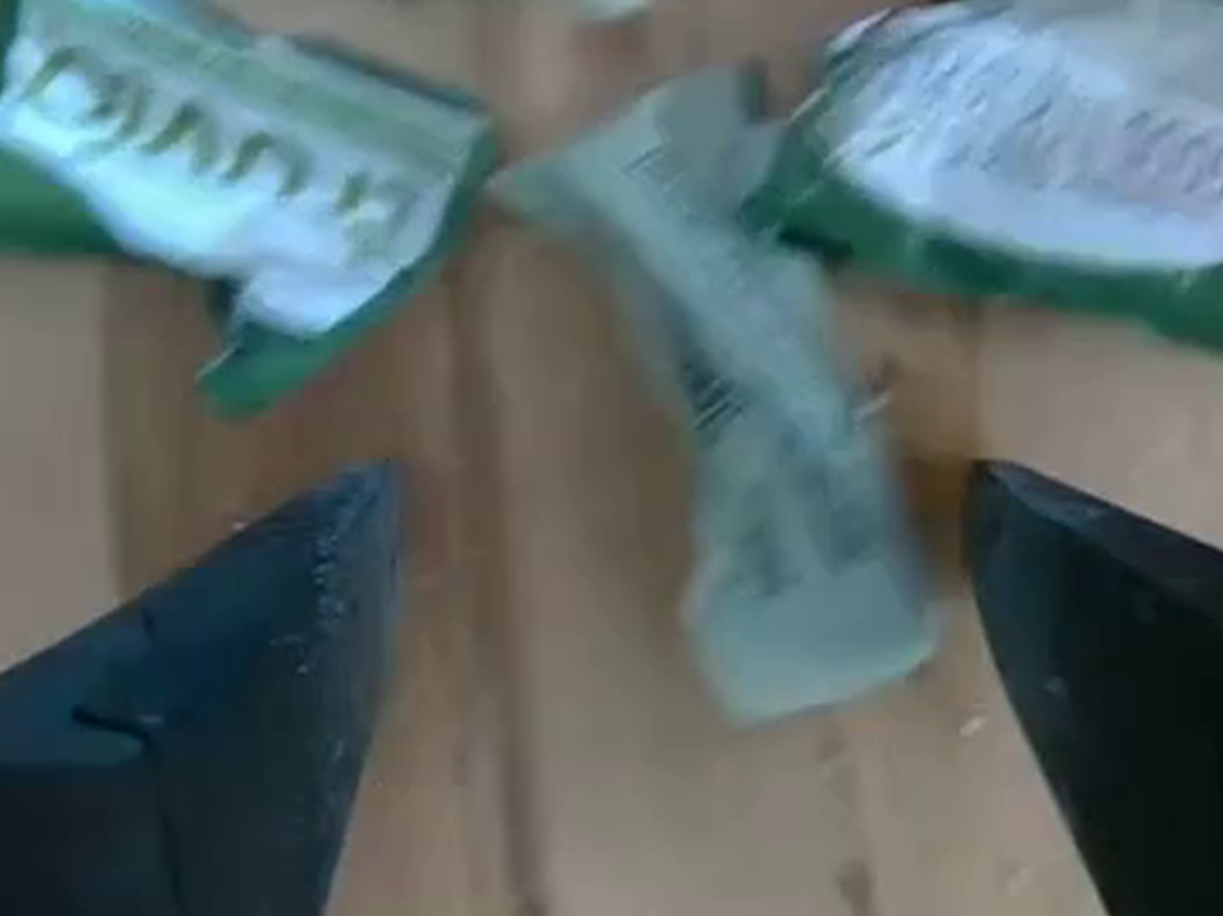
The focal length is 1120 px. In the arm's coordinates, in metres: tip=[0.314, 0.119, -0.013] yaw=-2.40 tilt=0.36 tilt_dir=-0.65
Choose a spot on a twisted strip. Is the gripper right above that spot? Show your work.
Twisted strip: at (756, 425)
Where the gripper would land: (699, 501)
Error right in the image: about 0.005 m
Error up in the image: about 0.009 m
Image right, in the arm's axes = (cos(yaw), sin(yaw)) = (cos(-2.40), sin(-2.40)) = (-0.737, -0.675)
Image up, in the arm's axes = (-sin(yaw), cos(yaw)) = (0.675, -0.737)
Move = error right * image right + error up * image up = 0.005 * (-0.737, -0.675) + 0.009 * (0.675, -0.737) = (0.002, -0.010) m
Goal = tip + move = (0.314, 0.119) + (0.002, -0.010) = (0.316, 0.109) m
Length of the move = sqrt(0.002^2 + (-0.010)^2) = 0.010 m
Lined up (within 0.02 m)? 0.010 < 0.02, so yes
